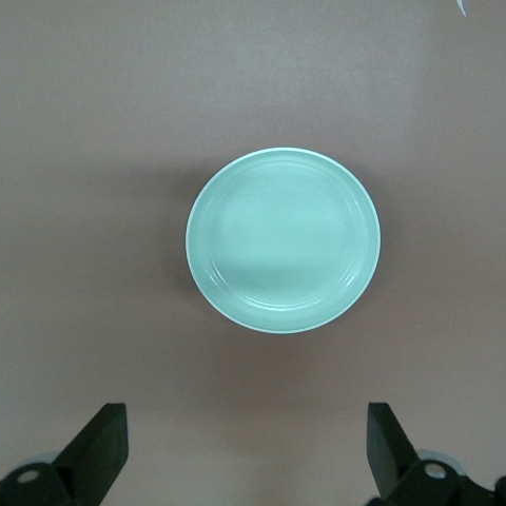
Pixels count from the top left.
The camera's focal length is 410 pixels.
For my lab report, what is the width of the green plate? Report lengths in mm. Tell me briefly.
About 196 mm.
How far off is the green plate from whoever took this picture? Report lengths in mm. Tell me briefly.
The depth is 433 mm.
